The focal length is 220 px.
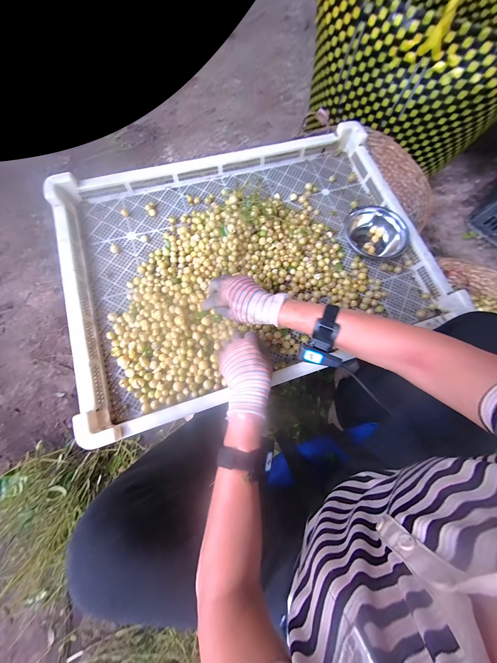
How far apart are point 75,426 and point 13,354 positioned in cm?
62.1

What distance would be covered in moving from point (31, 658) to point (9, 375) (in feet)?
2.308

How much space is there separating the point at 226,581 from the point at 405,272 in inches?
26.31

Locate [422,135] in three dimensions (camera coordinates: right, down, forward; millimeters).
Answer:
(623, -701, 794)

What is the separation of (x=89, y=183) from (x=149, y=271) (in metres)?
0.275

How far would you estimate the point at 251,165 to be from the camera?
2.003ft

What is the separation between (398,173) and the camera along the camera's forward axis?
0.849m

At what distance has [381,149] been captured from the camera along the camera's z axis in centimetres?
85.7

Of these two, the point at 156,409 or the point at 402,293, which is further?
the point at 402,293

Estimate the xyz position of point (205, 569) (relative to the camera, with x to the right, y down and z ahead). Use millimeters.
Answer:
(-47, 260, 242)

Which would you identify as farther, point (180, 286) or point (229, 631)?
point (180, 286)

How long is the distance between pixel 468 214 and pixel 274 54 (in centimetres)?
141.2

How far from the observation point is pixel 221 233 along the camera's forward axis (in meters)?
0.525

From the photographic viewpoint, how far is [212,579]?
0.763 feet

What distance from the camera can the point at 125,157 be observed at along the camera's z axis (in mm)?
1018

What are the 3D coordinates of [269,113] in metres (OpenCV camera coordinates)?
(0.111, -1.132, 1.153)

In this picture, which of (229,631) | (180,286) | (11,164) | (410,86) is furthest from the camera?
(11,164)

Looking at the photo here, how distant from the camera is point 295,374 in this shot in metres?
0.428

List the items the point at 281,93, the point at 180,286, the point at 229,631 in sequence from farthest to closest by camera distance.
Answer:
the point at 281,93
the point at 180,286
the point at 229,631

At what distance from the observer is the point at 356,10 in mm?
655

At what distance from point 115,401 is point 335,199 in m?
0.732

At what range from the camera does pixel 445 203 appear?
111.4 cm

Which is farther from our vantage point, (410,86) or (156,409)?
(410,86)
